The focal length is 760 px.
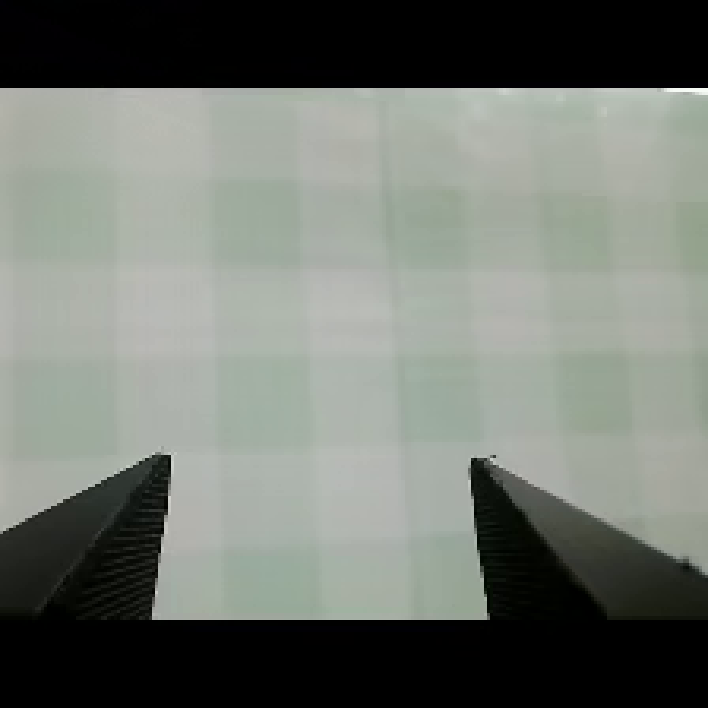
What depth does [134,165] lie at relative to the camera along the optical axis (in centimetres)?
31.0

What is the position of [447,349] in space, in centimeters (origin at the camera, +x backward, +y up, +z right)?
(-33.5, 0.8, 5.2)

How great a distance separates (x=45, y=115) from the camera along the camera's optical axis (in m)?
0.30

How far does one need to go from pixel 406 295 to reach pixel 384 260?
0.02m

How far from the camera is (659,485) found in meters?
0.35

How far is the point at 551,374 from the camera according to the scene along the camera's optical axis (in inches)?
13.63

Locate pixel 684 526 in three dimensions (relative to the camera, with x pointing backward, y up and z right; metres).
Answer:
(-0.351, -0.074, 0.164)

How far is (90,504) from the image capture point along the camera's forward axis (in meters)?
0.10

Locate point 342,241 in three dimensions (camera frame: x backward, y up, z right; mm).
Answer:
(-329, 54, 6)

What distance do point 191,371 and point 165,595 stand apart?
0.09 metres

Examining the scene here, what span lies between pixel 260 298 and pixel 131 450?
0.08 meters

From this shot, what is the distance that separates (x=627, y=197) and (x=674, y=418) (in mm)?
110

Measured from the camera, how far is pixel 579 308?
0.36 m

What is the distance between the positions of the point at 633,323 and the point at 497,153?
0.10 m

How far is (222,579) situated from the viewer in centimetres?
29.3

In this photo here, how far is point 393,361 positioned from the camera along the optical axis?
32.7cm

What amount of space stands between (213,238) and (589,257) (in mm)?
179

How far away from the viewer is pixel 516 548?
99mm
